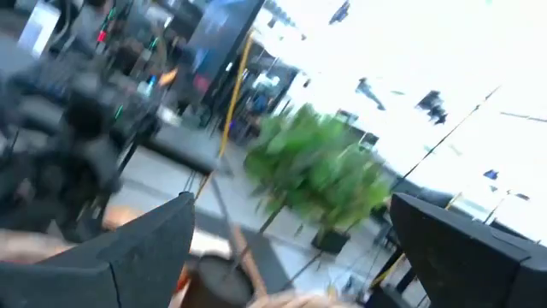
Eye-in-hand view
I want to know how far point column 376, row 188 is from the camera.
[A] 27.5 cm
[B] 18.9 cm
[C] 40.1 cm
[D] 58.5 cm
C
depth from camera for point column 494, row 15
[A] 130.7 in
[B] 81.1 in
A
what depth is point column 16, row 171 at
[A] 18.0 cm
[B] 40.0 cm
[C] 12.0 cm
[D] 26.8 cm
D
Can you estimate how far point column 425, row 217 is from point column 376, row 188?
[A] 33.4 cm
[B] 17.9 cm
A
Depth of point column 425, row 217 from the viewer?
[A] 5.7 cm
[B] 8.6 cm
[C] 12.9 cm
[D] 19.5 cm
B
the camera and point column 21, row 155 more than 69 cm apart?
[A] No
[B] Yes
A
